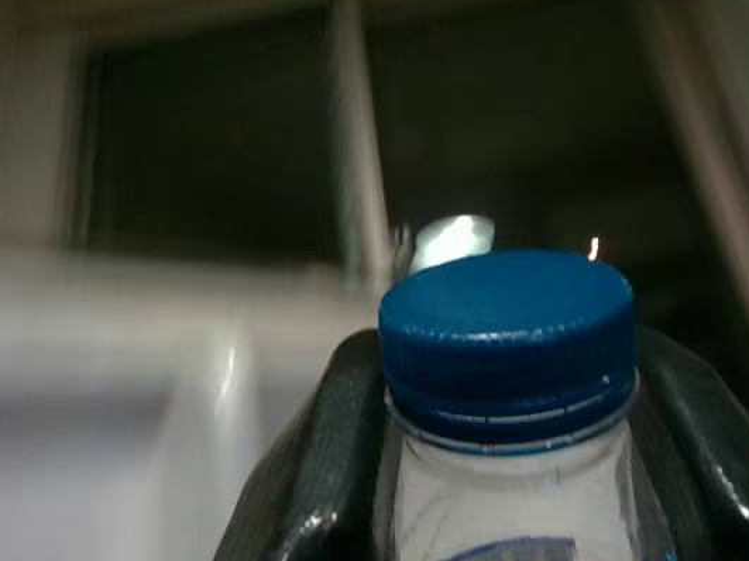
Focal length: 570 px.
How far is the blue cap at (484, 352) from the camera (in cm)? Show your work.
True size ≈ 2.9 cm
Opposite edges: (382, 352), (635, 352)
Size in the image = 635 - 382 = 253 px
Depth = focal length × true size / size in the image = 570 × 2.9 / 253 = 6.5 cm
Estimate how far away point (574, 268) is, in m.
0.074
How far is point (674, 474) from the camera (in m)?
0.062
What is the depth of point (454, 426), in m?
0.064
